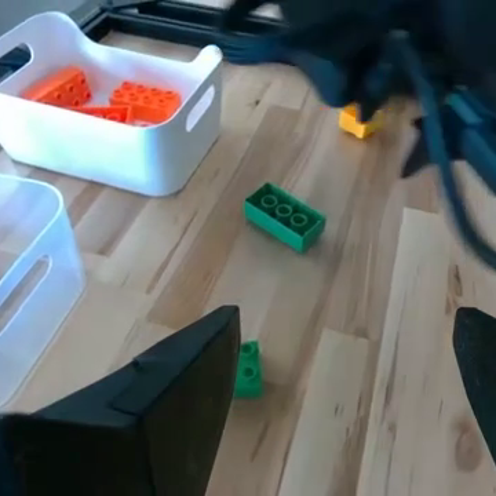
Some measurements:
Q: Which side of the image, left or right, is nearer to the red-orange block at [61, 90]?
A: left
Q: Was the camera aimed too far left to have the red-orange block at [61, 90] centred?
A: no
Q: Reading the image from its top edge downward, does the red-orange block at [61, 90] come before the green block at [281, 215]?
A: yes
